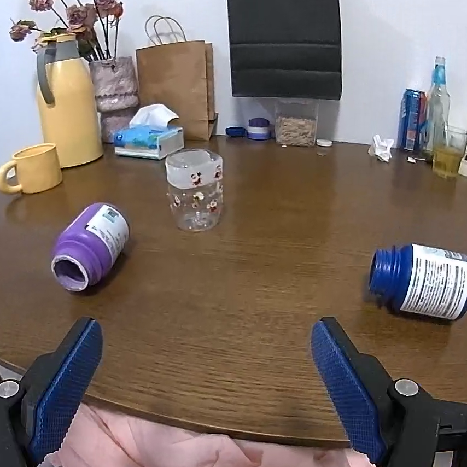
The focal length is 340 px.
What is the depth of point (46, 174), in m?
0.593
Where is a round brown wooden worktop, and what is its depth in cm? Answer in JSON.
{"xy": [267, 285], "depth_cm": 33.0}
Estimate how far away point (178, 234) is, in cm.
42.7
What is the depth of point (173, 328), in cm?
28.3
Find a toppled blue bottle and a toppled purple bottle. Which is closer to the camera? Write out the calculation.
Toppled blue bottle: pixel (426, 282), depth ~ 23.7 cm
Toppled purple bottle: pixel (90, 247), depth ~ 31.2 cm
Depths: 23.7 < 31.2
Closer: toppled blue bottle
